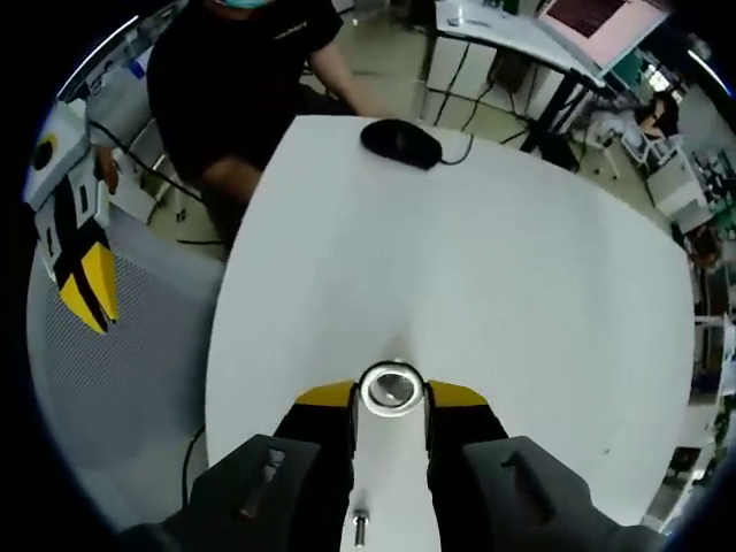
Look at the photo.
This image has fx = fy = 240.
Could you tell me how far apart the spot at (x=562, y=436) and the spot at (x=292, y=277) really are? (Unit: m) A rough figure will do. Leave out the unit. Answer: 0.40
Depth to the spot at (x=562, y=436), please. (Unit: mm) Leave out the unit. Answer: 204
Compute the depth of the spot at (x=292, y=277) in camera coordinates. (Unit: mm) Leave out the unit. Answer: 252
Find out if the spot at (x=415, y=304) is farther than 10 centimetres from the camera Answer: yes
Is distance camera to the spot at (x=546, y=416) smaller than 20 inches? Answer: yes
